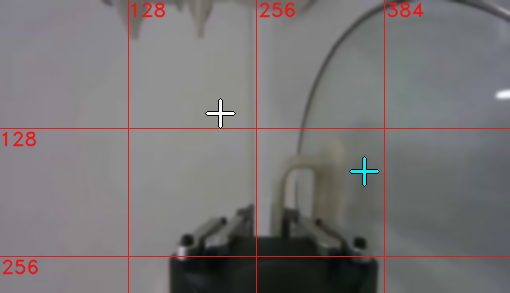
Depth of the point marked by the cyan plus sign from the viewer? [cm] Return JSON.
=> {"result_cm": 22.5}
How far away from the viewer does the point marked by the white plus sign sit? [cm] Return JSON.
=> {"result_cm": 58.2}
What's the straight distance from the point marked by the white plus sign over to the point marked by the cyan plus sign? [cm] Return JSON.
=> {"result_cm": 40.7}
